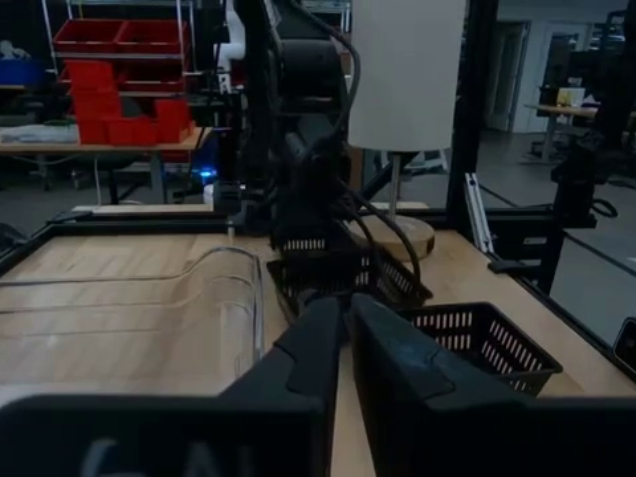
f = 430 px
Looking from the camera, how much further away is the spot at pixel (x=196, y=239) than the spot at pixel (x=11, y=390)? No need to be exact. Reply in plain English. The extra depth of the spot at pixel (x=196, y=239) over the spot at pixel (x=11, y=390) is 0.37 metres.
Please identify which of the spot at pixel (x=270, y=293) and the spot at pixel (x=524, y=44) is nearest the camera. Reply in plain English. Of the two, the spot at pixel (x=270, y=293) and the spot at pixel (x=524, y=44), the one nearest the camera is the spot at pixel (x=270, y=293).
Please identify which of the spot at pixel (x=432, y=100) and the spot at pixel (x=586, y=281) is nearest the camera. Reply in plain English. In this photo, of the spot at pixel (x=432, y=100) and the spot at pixel (x=586, y=281), the one closer to the camera is the spot at pixel (x=432, y=100).
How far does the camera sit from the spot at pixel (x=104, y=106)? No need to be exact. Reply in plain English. The spot at pixel (x=104, y=106) appears at a camera distance of 2.03 metres.
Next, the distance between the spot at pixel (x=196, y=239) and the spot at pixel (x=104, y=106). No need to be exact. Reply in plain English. The distance of the spot at pixel (x=196, y=239) from the spot at pixel (x=104, y=106) is about 1.65 metres.
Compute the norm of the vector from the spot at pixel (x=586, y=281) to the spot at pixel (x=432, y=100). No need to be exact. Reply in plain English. A straight line from the spot at pixel (x=586, y=281) to the spot at pixel (x=432, y=100) would be 2.40 metres long.
